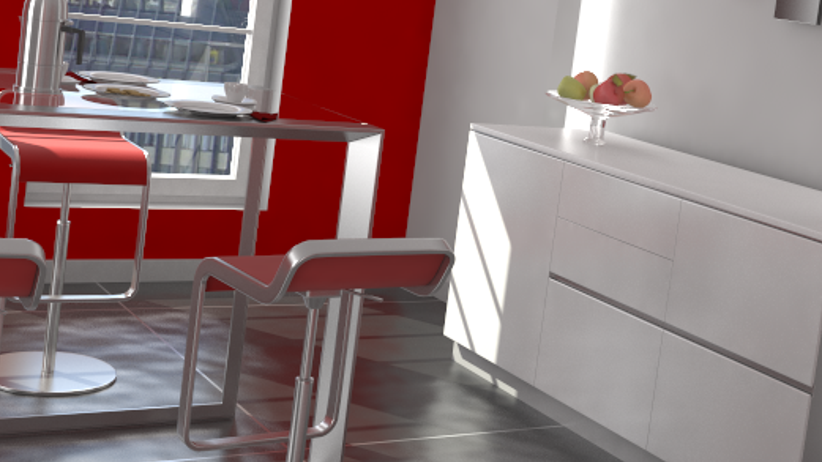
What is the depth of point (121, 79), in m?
3.818
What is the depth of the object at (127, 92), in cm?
354.6
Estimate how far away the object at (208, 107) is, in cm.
343.3
